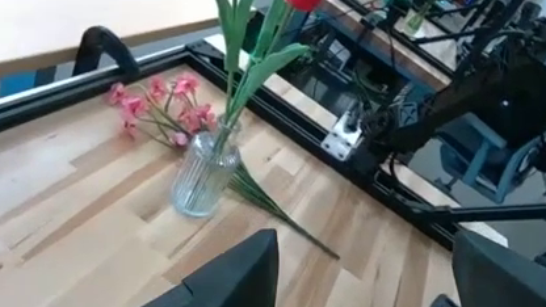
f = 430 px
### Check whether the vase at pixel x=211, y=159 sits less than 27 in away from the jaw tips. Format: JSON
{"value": true}

